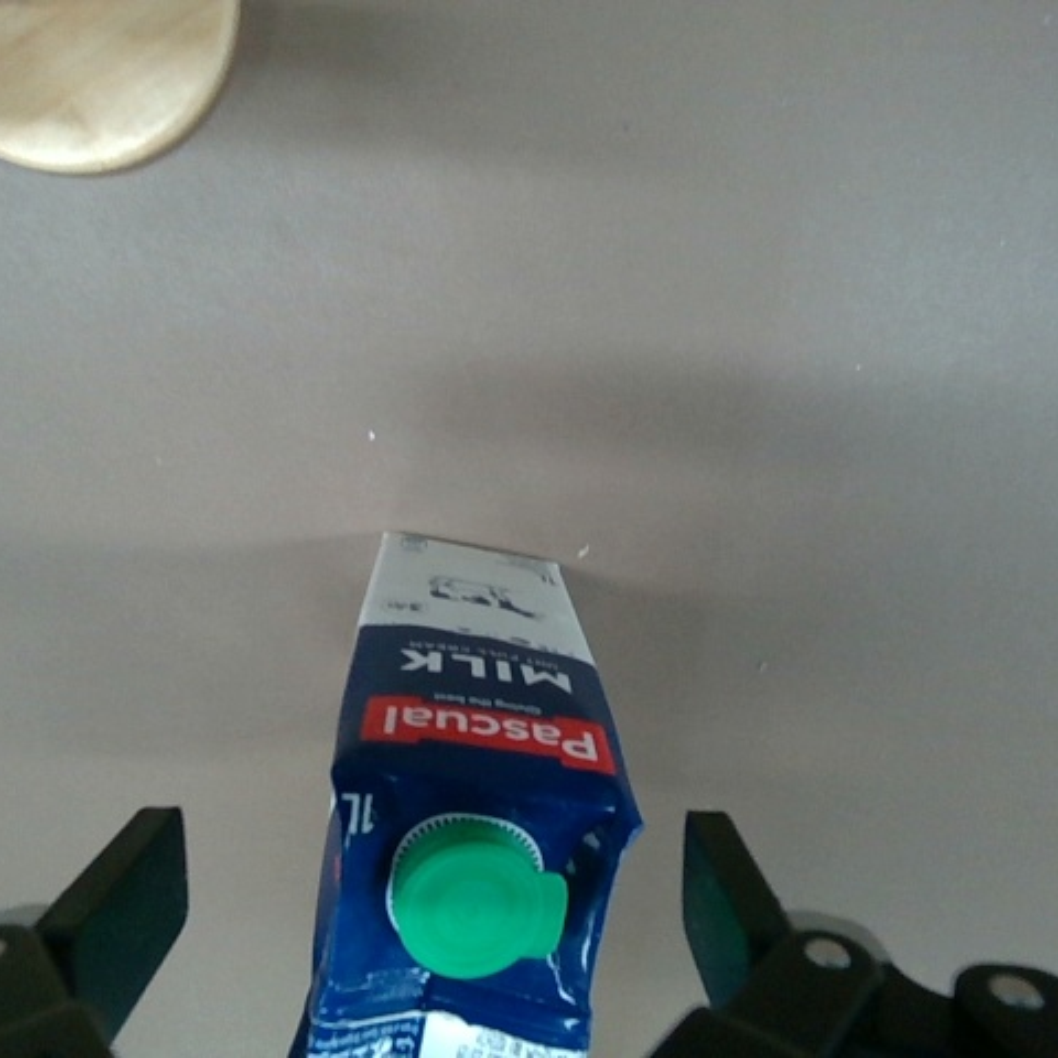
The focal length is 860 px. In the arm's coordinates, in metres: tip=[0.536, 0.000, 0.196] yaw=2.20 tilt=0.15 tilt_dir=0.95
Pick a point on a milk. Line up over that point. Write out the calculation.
Milk: at (470, 818)
Going straight down, the gripper lands at: (434, 847)
Offset right in the picture: about 0.008 m
Offset up in the picture: about 0.002 m
Picture right, in the arm's axes = (cos(yaw), sin(yaw)) = (cos(2.20), sin(2.20)) = (-0.589, 0.808)
Picture up, in the arm's axes = (-sin(yaw), cos(yaw)) = (-0.808, -0.589)
Move = offset right * picture right + offset up * picture up = 0.008 * (-0.589, 0.808) + 0.002 * (-0.808, -0.589) = (-0.006, 0.005) m
Target = tip + move = (0.536, 0.000) + (-0.006, 0.005) = (0.530, 0.005) m
Length of the move = sqrt((-0.006)^2 + 0.005^2) = 0.008 m
Lined up before moving (within 0.02 m)? 0.008 < 0.02, so yes
